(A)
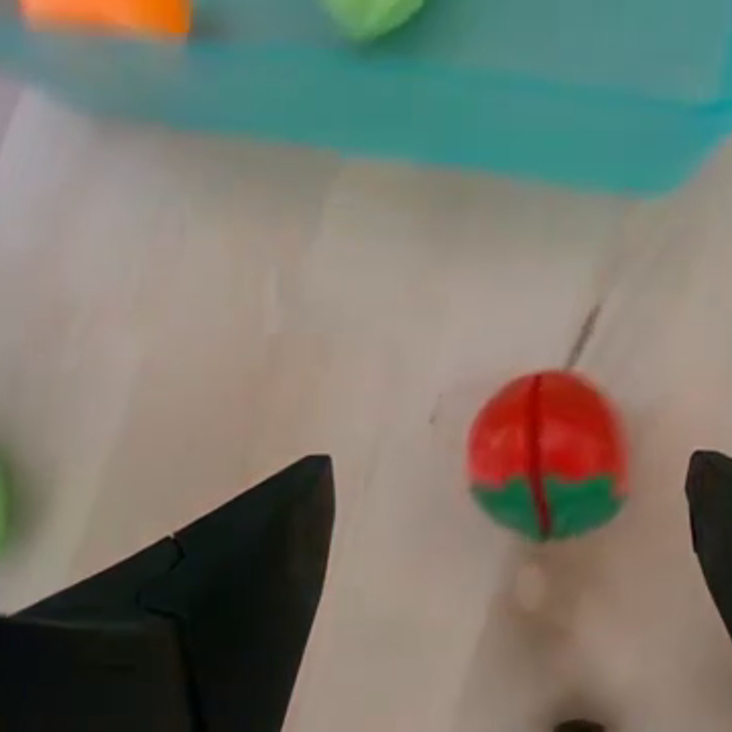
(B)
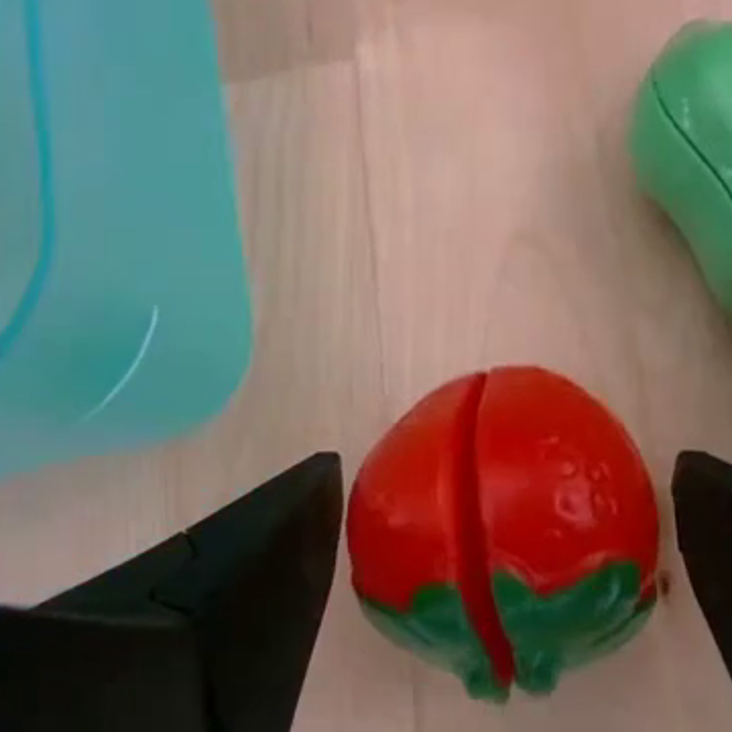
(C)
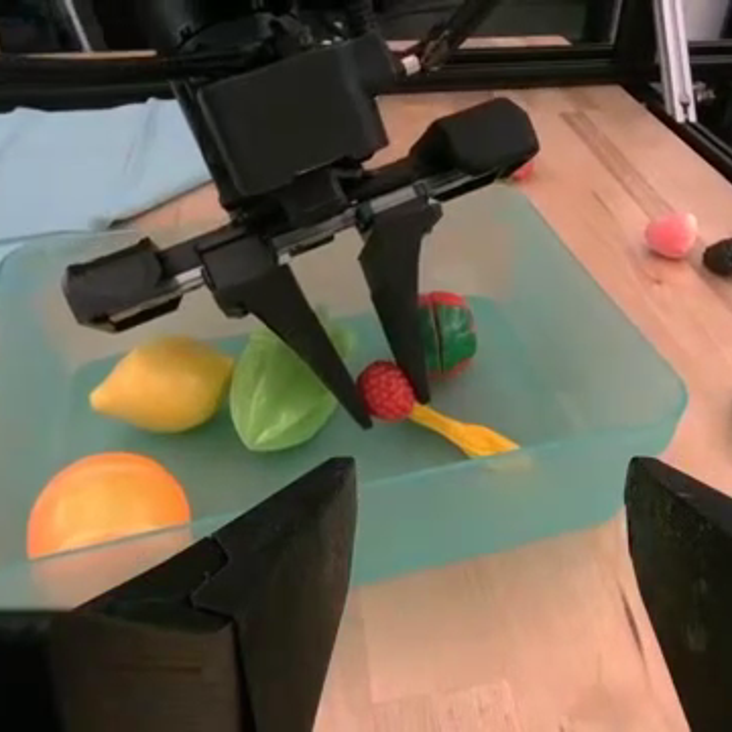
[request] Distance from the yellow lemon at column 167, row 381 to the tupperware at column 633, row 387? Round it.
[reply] The distance is about 0.20 m.
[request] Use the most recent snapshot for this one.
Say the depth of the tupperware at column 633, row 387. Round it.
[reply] Roughly 0.28 m from the viewpoint.
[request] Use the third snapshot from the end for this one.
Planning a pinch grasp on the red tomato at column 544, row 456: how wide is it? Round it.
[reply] 0.04 m wide.
